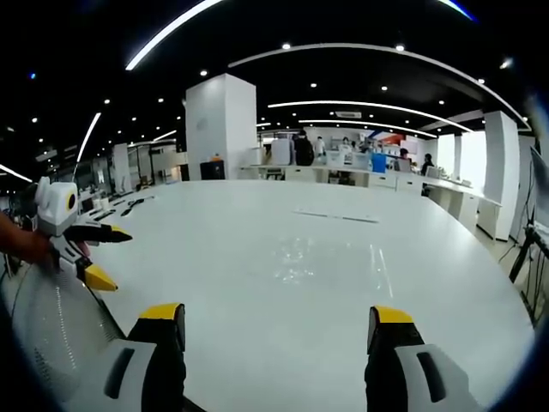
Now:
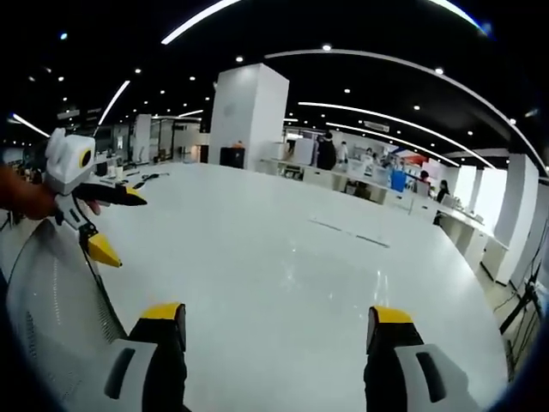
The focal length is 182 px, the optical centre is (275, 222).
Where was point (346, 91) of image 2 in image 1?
[313, 85]
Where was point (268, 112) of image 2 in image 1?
[240, 120]
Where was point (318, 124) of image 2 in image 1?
[291, 124]
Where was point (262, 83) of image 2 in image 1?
[229, 93]
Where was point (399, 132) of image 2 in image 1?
[372, 116]
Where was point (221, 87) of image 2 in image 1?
[190, 104]
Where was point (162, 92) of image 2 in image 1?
[134, 119]
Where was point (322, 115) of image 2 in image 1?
[294, 114]
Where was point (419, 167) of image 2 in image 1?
[397, 146]
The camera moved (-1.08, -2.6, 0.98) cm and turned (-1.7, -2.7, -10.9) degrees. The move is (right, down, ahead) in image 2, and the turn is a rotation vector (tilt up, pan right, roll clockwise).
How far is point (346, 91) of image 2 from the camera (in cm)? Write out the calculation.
Same point in image 1: (313, 85)
Lens distortion: too large to triangulate
Estimated depth ≈ 314.6 cm
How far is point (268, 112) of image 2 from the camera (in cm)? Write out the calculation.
Same point in image 1: (240, 120)
Lens distortion: too large to triangulate
Estimated depth ≈ 258.1 cm
